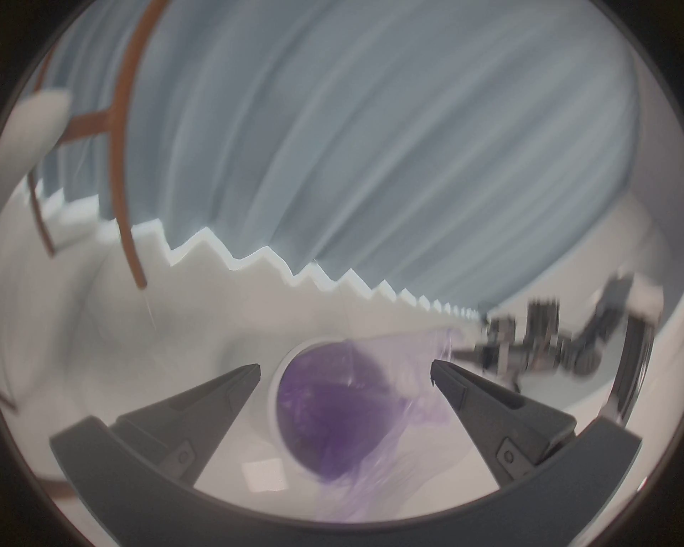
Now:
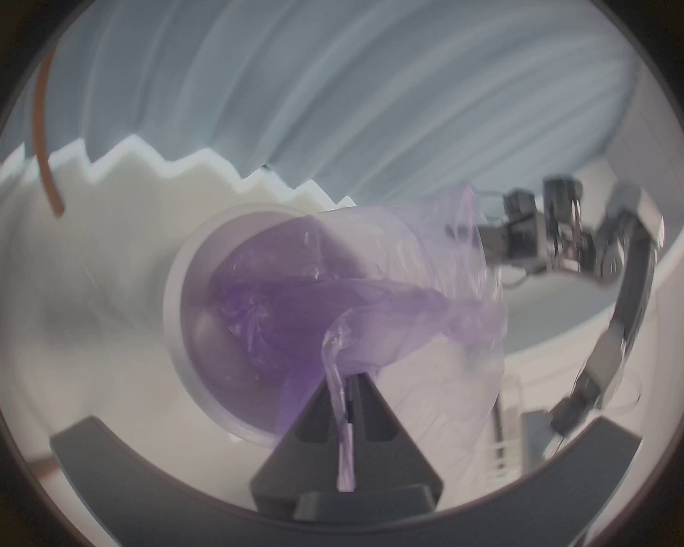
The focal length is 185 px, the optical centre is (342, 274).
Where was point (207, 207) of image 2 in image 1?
[267, 298]
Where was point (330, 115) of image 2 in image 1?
[365, 226]
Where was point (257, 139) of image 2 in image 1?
[308, 249]
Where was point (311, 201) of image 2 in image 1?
[350, 287]
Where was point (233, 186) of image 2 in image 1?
[286, 279]
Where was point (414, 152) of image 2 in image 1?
[441, 241]
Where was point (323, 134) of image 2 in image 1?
[360, 241]
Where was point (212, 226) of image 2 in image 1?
[288, 359]
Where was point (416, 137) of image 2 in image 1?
[441, 233]
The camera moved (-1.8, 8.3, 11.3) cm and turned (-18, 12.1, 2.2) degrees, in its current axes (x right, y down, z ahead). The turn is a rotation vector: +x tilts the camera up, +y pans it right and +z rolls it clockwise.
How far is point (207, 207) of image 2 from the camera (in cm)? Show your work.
Match in image 1: (267, 298)
Lens distortion: too large to triangulate
Depth ≈ 35.8 cm
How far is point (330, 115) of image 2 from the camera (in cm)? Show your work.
Match in image 1: (365, 226)
Lens distortion: too large to triangulate
Depth ≈ 36.6 cm
